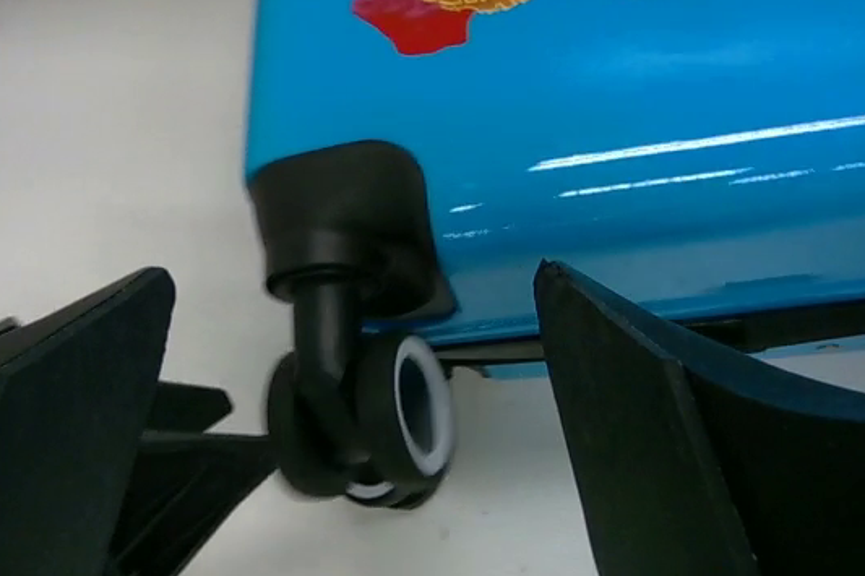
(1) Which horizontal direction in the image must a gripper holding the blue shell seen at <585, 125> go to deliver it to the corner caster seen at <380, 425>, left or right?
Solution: left
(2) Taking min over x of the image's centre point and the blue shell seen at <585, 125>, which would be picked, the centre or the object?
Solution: the centre
